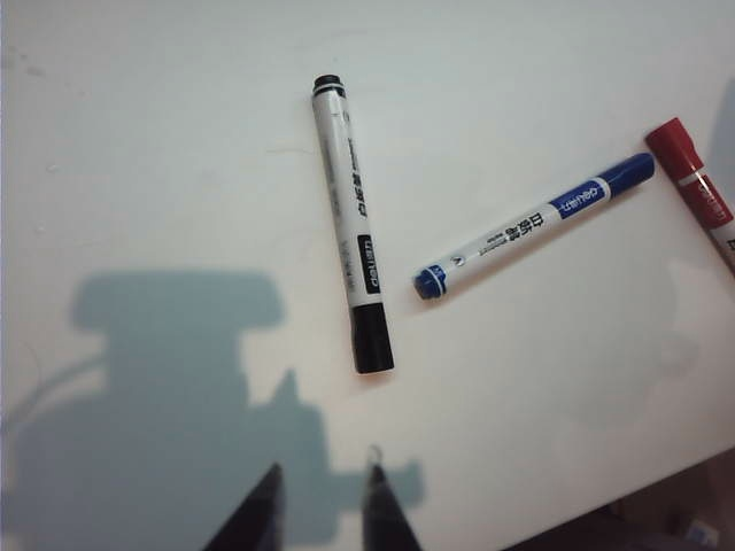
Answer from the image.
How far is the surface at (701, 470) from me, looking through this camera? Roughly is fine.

It's about 28 cm away.

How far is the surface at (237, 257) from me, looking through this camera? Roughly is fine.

It's about 25 cm away.

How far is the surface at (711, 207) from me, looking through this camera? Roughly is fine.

It's about 29 cm away.

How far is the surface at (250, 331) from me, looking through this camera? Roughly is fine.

It's about 24 cm away.

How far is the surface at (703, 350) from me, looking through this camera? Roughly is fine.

It's about 28 cm away.

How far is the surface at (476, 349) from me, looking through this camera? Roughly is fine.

It's about 26 cm away.

